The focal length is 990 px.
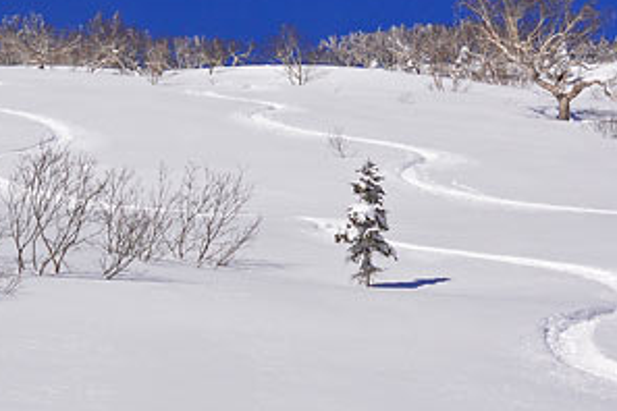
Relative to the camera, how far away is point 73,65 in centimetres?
7710

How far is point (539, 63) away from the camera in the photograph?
148 ft

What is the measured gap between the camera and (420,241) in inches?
742

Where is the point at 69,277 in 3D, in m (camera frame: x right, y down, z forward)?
(-2.88, 0.87, 12.01)

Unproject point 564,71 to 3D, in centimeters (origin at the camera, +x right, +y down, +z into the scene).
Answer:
(1107, -579, 4277)

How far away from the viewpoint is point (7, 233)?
13.7 meters

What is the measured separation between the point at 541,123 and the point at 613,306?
26.1 metres

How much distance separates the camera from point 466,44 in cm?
7420

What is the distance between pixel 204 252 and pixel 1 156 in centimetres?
1279

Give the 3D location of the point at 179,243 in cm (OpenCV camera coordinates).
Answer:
(-198, 59, 1528)

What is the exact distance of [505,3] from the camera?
47.3 m

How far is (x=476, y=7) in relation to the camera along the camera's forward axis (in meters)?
47.6

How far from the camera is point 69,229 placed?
1435 cm

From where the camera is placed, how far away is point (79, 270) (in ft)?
42.7
